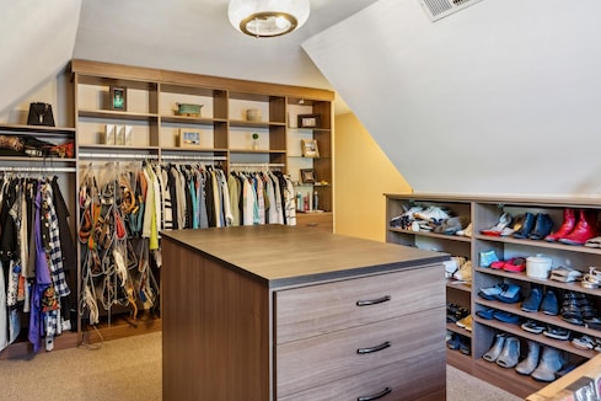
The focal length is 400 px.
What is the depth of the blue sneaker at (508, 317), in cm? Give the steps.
Opposite edges: (493, 313), (520, 321)
Real size across the view ~ 18.7 cm
Size in the image = sqrt((520 - 493)**2 + (321 - 313)**2) = 28 px
Distance = focal length * real size / size in the image = 400 * 18.7 / 28 = 267.1 cm
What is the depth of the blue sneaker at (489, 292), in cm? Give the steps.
Opposite edges: (477, 295), (504, 285)
Real size across the view ~ 19.6 cm
Size in the image = sqrt((504 - 477)**2 + (295 - 285)**2) = 29 px
Distance = focal length * real size / size in the image = 400 * 19.6 / 29 = 270.3 cm
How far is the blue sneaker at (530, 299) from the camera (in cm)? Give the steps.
Opposite edges: (537, 286), (528, 312)
Real size across the view ~ 17.2 cm
Size in the image = sqrt((537 - 528)**2 + (312 - 286)**2) = 28 px
Distance = focal length * real size / size in the image = 400 * 17.2 / 28 = 245.7 cm
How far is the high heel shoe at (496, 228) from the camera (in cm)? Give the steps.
Opposite edges: (482, 234), (509, 213)
Real size across the view ~ 23.2 cm
Size in the image = sqrt((509 - 482)**2 + (234 - 213)**2) = 34 px
Distance = focal length * real size / size in the image = 400 * 23.2 / 34 = 272.9 cm
